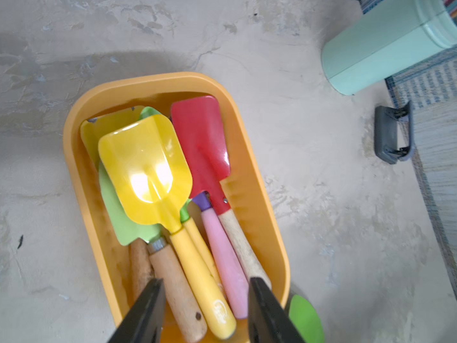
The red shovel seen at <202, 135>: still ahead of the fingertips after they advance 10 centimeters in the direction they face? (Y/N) Y
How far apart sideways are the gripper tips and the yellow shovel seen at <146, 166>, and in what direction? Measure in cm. 5.3 centimeters to the left
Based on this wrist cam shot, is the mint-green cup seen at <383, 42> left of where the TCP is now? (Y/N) N
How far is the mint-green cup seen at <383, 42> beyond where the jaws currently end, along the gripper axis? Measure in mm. 291 millimeters
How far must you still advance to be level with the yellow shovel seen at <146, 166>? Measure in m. 0.106 meters
